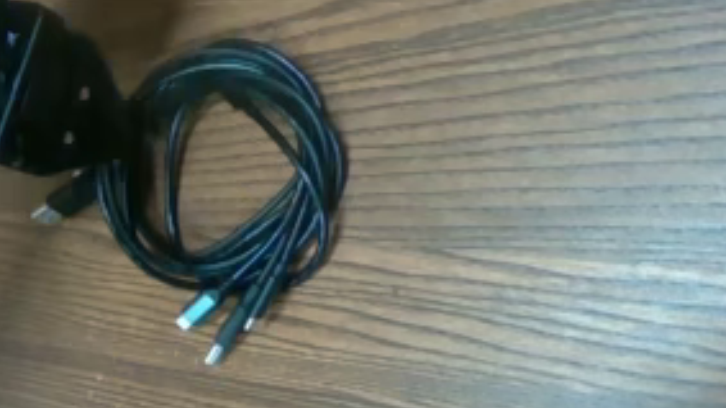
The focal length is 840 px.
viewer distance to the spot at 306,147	40.1cm
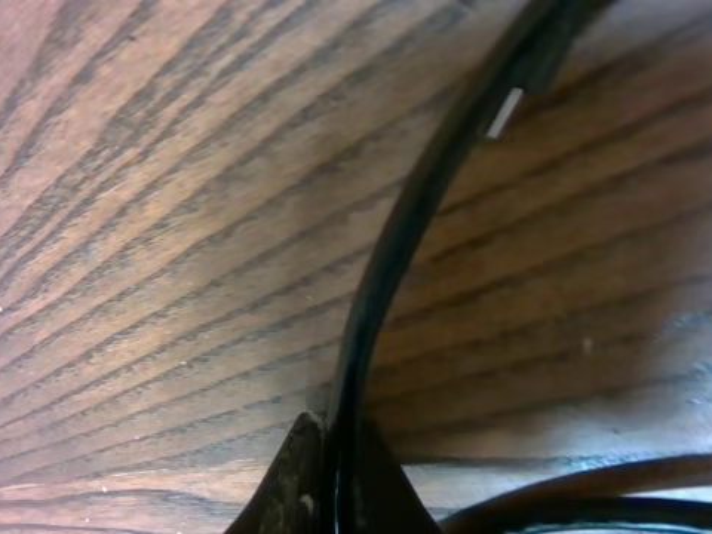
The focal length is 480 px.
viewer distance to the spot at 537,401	8.3cm
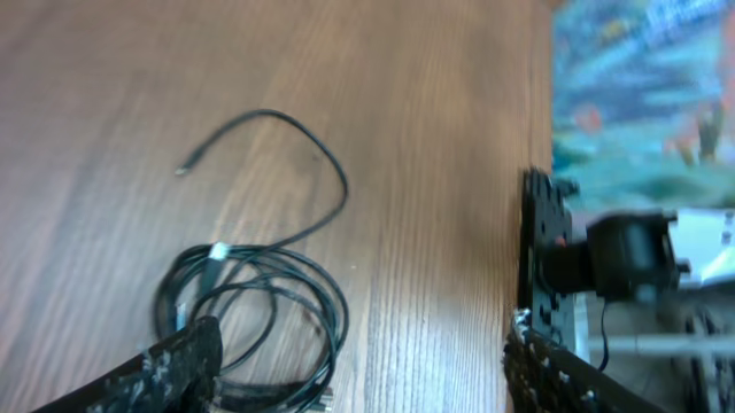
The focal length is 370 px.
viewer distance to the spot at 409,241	43.1cm
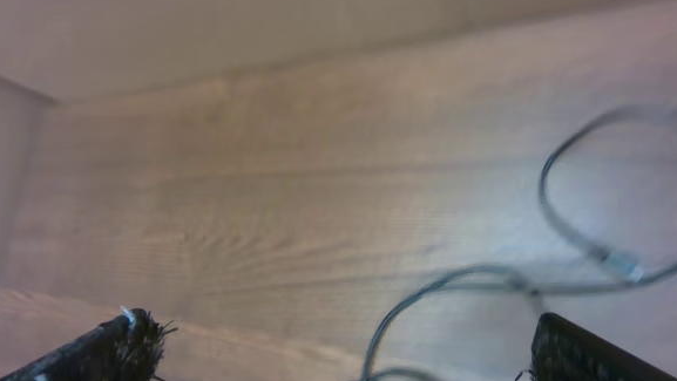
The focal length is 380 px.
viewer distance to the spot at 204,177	57.7cm
